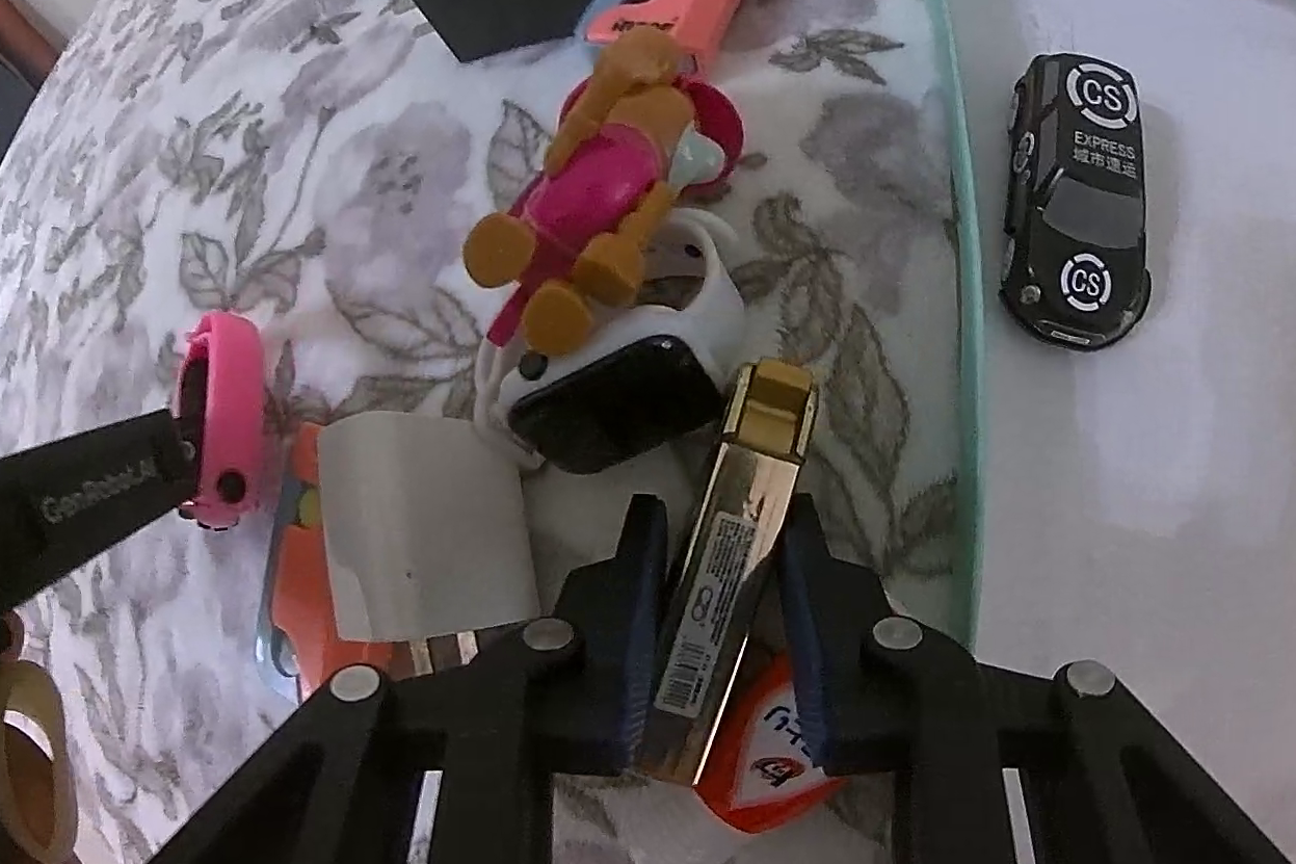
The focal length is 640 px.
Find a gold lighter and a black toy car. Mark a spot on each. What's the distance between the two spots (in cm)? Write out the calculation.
Gold lighter: pixel (773, 402), depth ≈ 11.4 cm
Black toy car: pixel (1074, 262), depth ≈ 11.5 cm
Difference in the image plane ≈ 6.8 cm
Depth difference = 11.5 − 11.4 = 0.1 cm
Distance = √(difference in the image plane² + depth difference²) = √(6.8² + 0.1²) = 6.8 cm
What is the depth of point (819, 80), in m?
0.163
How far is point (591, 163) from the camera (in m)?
0.108
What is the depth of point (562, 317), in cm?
10.1
